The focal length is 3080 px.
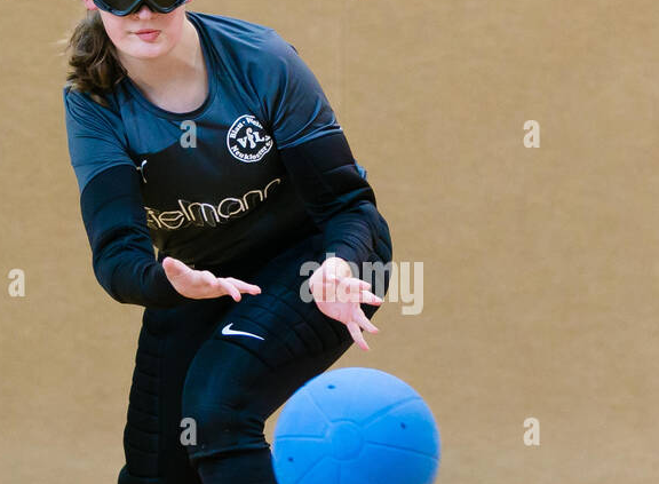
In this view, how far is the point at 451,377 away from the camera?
1312cm

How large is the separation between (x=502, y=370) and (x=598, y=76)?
4.39 ft

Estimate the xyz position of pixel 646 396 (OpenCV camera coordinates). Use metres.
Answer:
(1.37, 0.67, 13.31)

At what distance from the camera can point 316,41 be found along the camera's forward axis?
1307cm

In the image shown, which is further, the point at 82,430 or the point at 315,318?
the point at 82,430

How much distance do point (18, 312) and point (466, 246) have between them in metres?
1.93

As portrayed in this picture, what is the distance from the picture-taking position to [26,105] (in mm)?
12826

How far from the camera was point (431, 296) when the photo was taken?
43.0 feet

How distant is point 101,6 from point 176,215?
605mm

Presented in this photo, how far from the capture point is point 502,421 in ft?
43.1

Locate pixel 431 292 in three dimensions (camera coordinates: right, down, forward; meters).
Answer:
(0.44, 0.21, 13.12)

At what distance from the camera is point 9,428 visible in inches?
501

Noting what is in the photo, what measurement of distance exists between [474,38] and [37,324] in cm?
223

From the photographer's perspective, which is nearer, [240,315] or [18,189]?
[240,315]

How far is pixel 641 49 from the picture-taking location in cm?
1334

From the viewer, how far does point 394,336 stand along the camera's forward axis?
42.9 ft

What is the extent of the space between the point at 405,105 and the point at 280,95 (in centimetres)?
676

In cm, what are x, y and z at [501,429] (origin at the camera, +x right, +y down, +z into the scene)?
(74, 80, 1313)

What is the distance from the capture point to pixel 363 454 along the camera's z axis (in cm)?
629

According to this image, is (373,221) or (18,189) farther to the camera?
(18,189)

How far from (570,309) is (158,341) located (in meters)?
6.44
